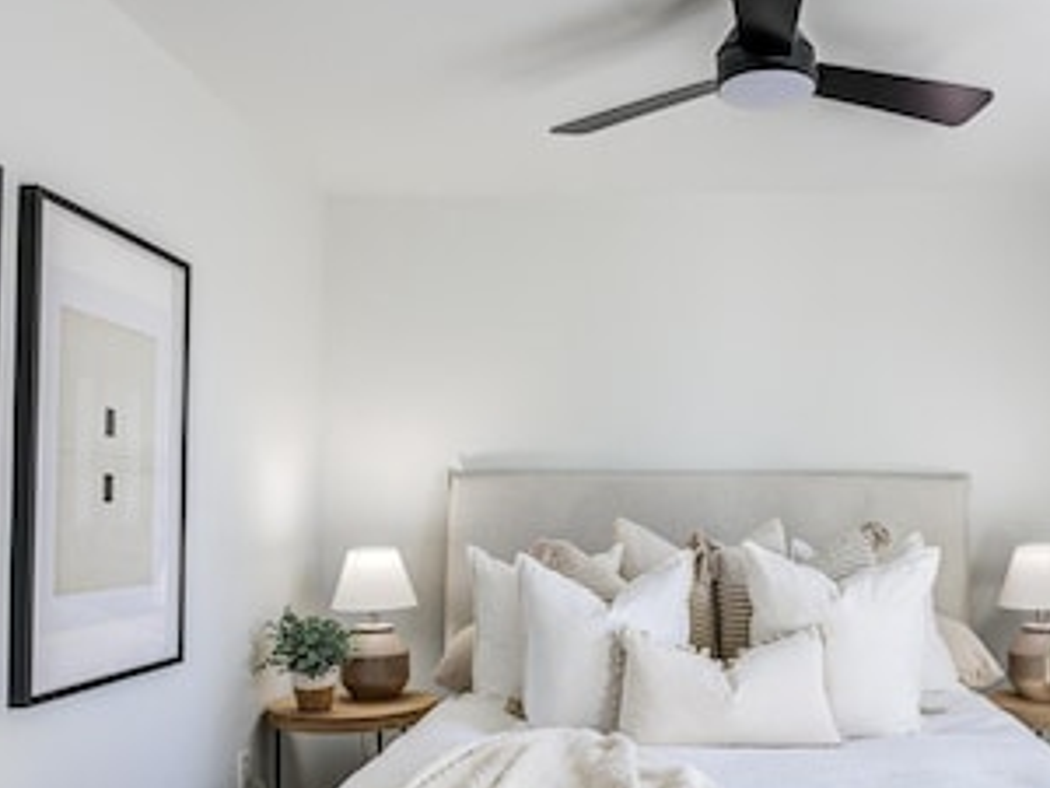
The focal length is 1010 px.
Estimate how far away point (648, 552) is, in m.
3.23
